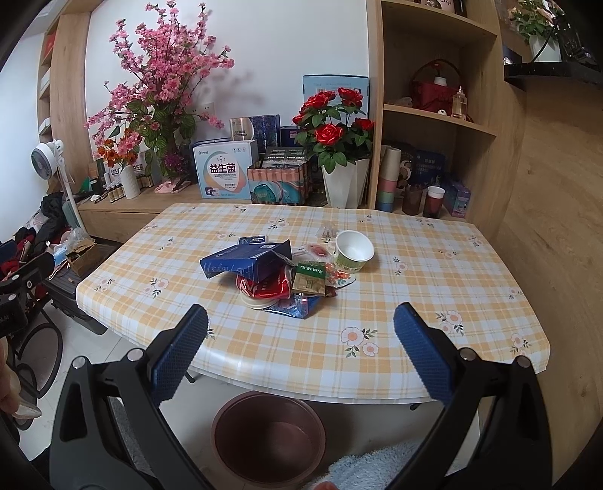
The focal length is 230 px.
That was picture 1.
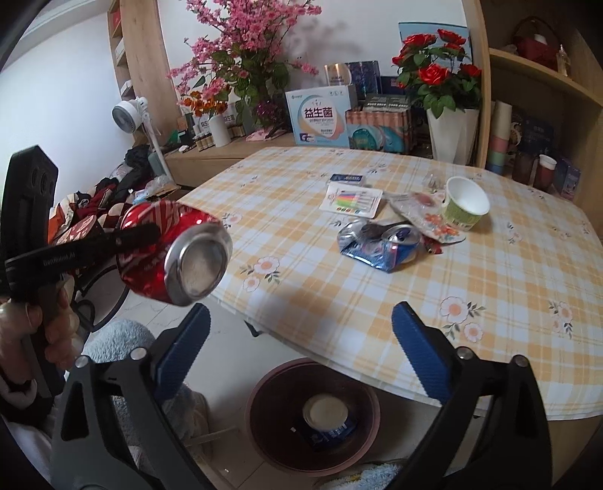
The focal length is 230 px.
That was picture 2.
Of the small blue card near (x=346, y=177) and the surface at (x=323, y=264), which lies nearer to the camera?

The surface at (x=323, y=264).

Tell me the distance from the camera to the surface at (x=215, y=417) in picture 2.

55.0 cm.

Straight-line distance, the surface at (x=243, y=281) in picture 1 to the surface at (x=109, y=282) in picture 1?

41.8 cm.

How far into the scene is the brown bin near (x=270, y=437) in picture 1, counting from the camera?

53.5 cm.

